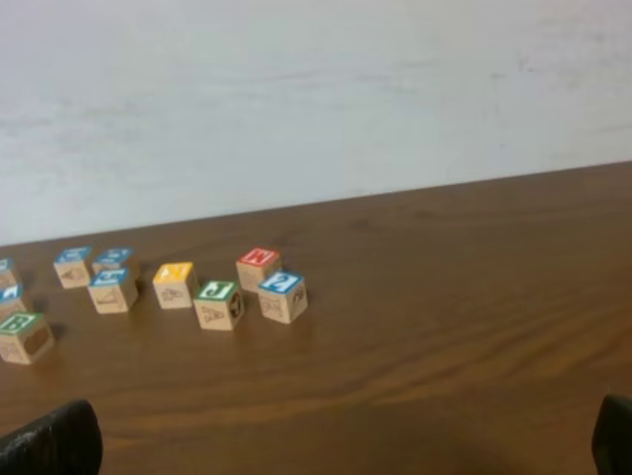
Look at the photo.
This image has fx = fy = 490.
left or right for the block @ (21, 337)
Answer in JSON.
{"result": "left"}
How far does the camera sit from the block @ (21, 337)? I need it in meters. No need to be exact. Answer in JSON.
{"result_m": 0.38}
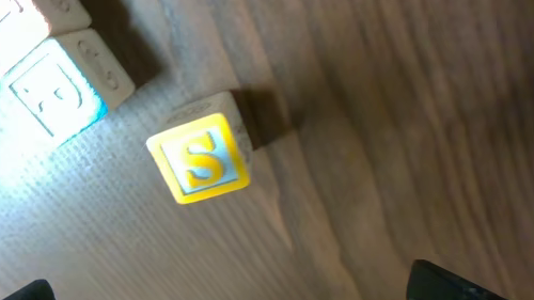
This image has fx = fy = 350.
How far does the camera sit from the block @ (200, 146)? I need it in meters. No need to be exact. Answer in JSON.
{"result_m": 0.12}
